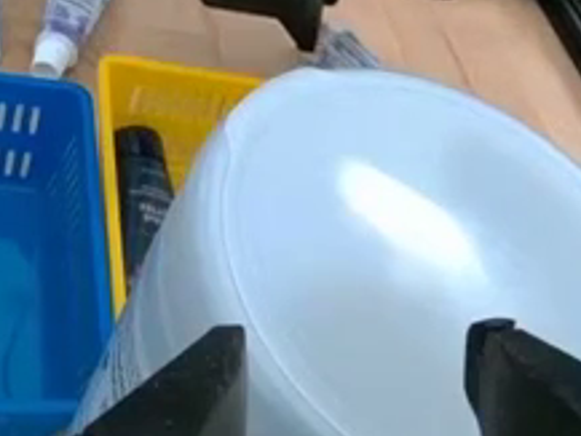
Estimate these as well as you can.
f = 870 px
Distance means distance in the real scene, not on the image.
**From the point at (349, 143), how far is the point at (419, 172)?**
1.5 cm

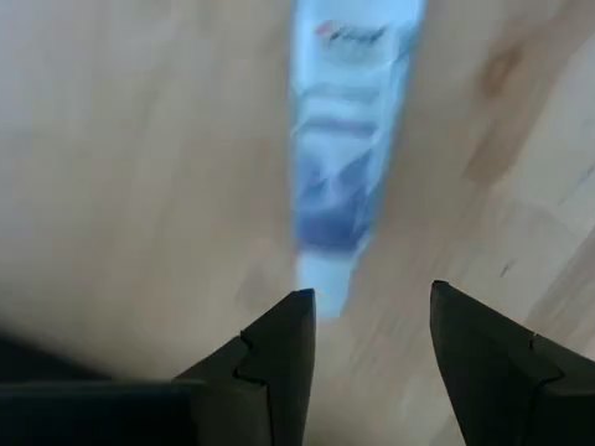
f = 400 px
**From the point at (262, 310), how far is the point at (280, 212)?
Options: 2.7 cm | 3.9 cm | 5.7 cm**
3.9 cm

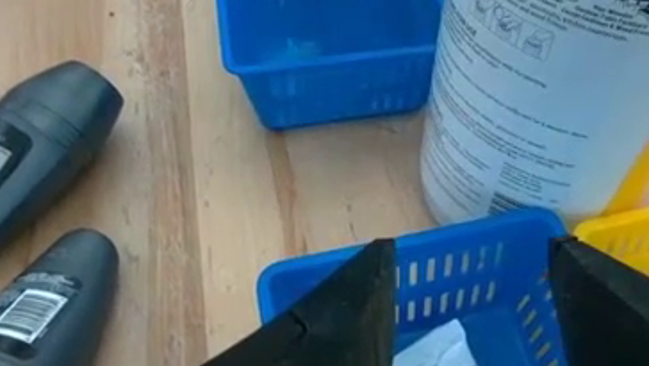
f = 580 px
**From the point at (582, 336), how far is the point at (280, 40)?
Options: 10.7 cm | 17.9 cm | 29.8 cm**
29.8 cm

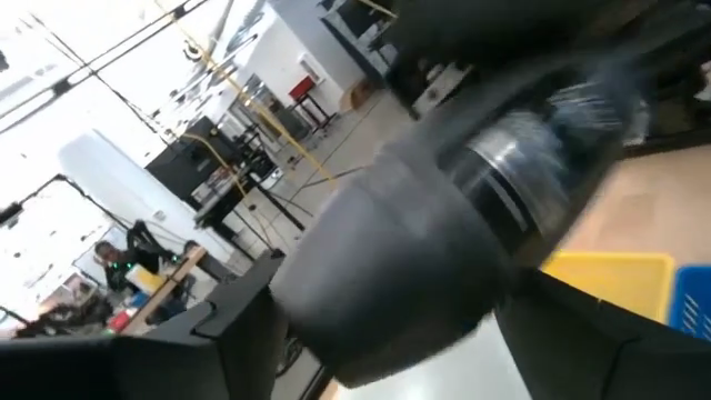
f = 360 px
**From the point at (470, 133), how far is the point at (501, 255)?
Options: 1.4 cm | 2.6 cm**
2.6 cm

